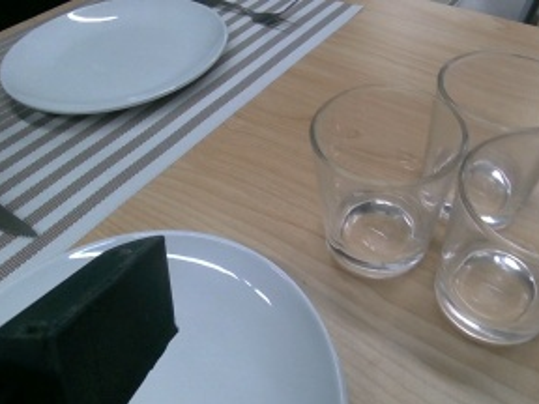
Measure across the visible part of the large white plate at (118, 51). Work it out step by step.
Real span ≈ 19.7 cm
Edges: (0, 77), (225, 32)
Apparent span = √((225 - 0)² + (77 - 32)²) = 229 px
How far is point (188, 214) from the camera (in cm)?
27.2
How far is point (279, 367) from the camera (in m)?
0.195
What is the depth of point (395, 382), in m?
0.201
